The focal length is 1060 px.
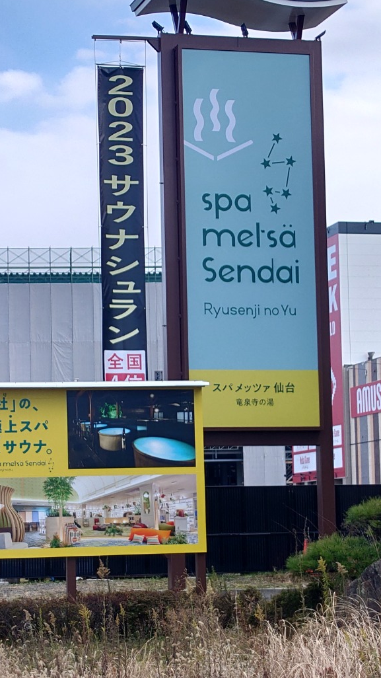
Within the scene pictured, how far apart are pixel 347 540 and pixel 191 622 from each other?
112 inches

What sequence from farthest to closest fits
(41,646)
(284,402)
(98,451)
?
1. (284,402)
2. (98,451)
3. (41,646)

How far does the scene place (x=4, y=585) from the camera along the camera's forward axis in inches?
991

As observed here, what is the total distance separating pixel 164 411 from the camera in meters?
15.1

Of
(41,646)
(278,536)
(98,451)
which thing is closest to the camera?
(41,646)

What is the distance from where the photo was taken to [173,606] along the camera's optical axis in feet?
42.3

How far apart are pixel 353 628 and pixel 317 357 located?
9.96 m

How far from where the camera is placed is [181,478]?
14825 mm

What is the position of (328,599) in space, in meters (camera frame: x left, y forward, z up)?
(-1.48, 11.32, -2.78)

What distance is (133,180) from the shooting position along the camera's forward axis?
62.6 ft

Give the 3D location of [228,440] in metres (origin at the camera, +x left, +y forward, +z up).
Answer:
(-0.65, 18.20, -1.74)

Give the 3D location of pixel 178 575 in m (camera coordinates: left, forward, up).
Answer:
(0.19, 17.14, -3.83)

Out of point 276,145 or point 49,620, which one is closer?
point 49,620

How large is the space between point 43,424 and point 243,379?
4954mm

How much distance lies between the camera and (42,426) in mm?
14516

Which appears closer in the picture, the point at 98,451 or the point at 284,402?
the point at 98,451

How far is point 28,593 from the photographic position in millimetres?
21678

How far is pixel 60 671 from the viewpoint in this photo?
32.1ft

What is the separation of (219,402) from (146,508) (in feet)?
13.5

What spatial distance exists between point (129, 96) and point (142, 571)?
39.2 ft

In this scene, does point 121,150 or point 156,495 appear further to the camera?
point 121,150

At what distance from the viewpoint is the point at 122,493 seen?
1454 cm

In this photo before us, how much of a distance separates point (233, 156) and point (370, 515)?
28.3ft
